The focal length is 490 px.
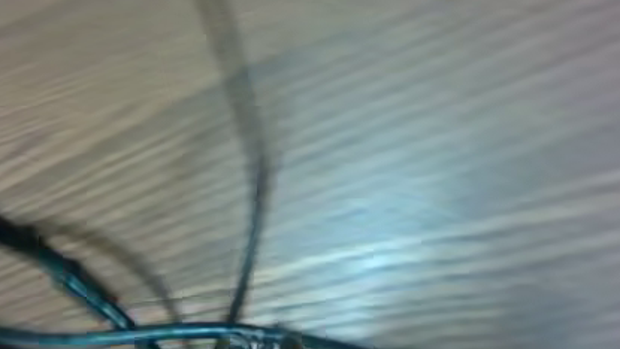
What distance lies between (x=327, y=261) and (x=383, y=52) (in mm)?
119

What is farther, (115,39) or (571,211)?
(115,39)

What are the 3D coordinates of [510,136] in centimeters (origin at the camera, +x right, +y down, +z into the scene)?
(9.9, -1.9, 25.0)

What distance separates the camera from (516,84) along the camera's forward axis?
0.26 metres

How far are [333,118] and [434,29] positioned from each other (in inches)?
2.90

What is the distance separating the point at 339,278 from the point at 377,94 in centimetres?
10.0

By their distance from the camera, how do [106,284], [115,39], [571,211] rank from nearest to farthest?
1. [571,211]
2. [106,284]
3. [115,39]

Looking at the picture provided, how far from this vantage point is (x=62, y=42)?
31.4cm

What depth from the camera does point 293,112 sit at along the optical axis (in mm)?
272

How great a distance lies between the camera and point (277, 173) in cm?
26.5

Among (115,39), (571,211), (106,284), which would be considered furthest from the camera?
(115,39)

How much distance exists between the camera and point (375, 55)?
0.27 meters

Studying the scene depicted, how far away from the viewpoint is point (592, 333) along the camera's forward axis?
0.22 metres

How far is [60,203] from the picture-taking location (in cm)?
28.2

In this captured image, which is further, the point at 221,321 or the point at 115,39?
the point at 115,39

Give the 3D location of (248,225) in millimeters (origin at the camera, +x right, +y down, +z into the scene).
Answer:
(-33, 28, 260)

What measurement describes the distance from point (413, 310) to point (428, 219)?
0.04 metres

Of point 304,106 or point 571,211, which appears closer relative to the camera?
point 571,211

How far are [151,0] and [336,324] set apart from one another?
23.2 cm

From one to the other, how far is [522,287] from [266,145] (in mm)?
146

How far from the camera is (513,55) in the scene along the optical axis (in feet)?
0.85

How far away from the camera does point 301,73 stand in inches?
10.94

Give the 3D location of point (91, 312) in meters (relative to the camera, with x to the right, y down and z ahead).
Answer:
(-0.122, 0.078, 0.261)
